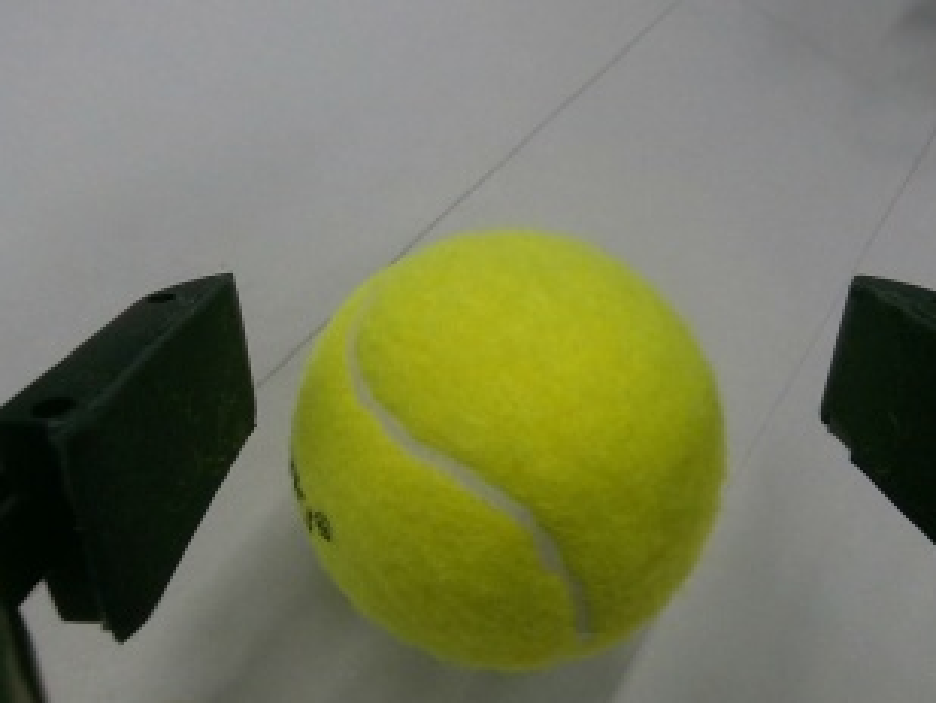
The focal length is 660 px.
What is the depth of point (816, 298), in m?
0.174
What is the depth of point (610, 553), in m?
0.078
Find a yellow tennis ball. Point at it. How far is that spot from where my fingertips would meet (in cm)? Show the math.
Where the fingertips would meet: at (525, 335), depth ≈ 10.8 cm
Yellow tennis ball: at (507, 449), depth ≈ 7.5 cm
Forward = object depth - fingertip depth = 7.5 - 10.8 = -3.3 cm
Right of the fingertips ≈ -0.3 cm
Down from the fingertips ≈ 1.4 cm
Straight-line distance = √(forward² + right² + down²) = √((-3.3)² + (-0.3)² + 1.4²) = 3.6 cm
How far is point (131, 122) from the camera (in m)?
0.157
